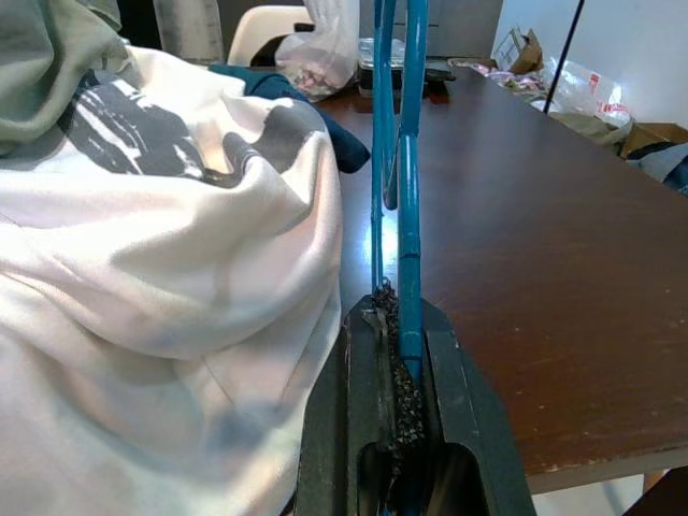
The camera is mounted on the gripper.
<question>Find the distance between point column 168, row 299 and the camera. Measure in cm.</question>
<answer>Depth: 11.1 cm.</answer>
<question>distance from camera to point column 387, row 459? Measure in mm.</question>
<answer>Somewhere near 69 mm.</answer>
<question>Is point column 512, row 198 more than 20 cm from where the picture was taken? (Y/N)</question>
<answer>Y.</answer>
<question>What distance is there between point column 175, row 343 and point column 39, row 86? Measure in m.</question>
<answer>Somewhere around 0.112 m.</answer>
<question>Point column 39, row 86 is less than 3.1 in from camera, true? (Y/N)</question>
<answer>N.</answer>
